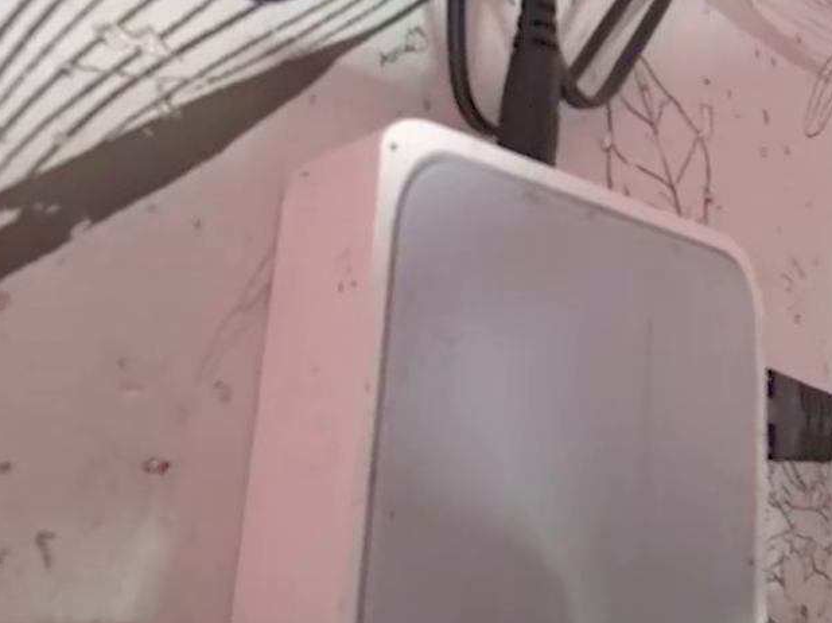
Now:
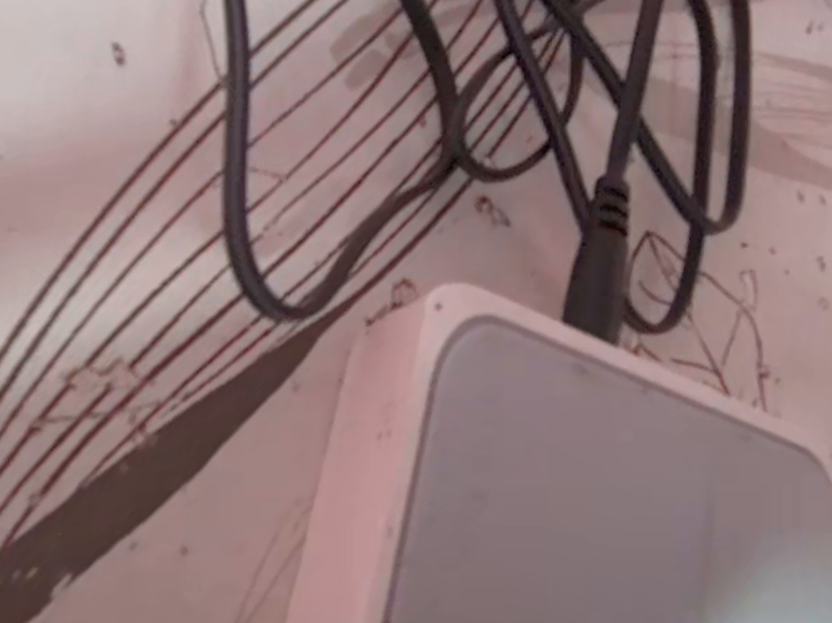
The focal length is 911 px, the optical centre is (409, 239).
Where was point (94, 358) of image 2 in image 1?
[126, 19]
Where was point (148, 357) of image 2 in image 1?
[178, 32]
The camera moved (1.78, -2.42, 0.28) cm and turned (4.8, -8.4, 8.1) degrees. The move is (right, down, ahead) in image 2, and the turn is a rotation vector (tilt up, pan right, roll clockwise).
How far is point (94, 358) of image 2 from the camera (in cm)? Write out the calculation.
In image 1: (126, 19)
Lens distortion: small, but non-square pixels can throw off triangulation
Depth ≈ 10.7 cm
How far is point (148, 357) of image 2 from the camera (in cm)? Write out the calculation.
In image 1: (178, 32)
Lens distortion: small, but non-square pixels can throw off triangulation
Depth ≈ 11.0 cm
